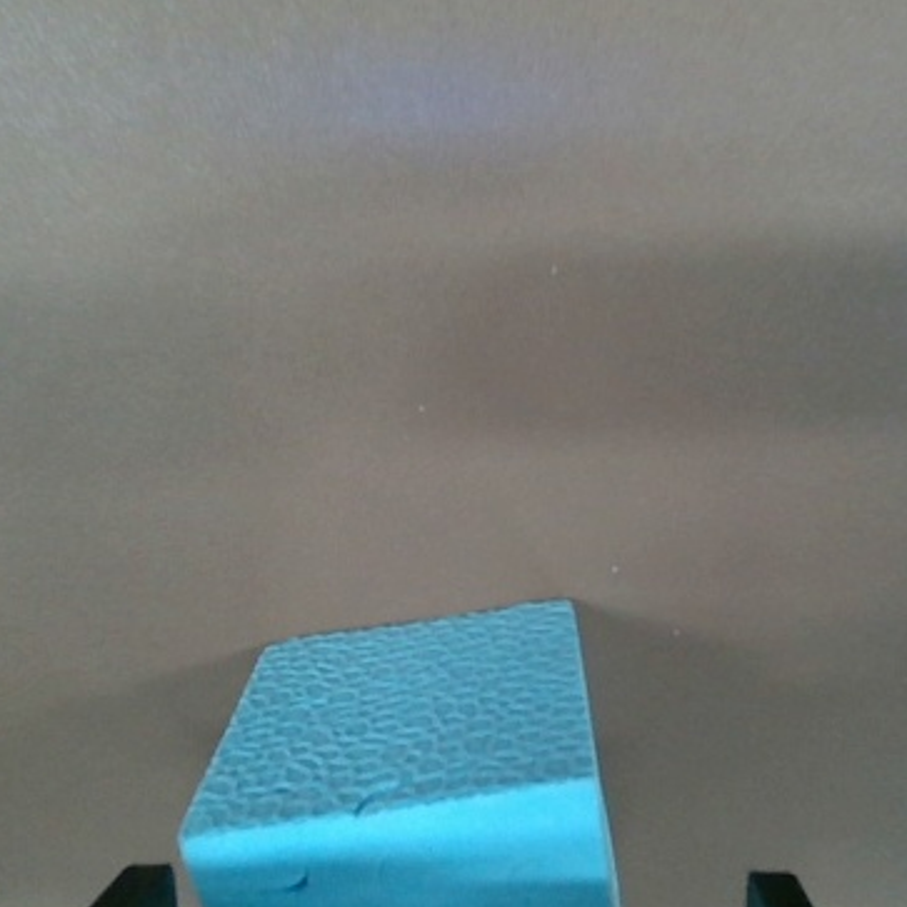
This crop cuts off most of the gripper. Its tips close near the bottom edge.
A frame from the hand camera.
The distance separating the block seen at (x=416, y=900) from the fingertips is 0.032 m.
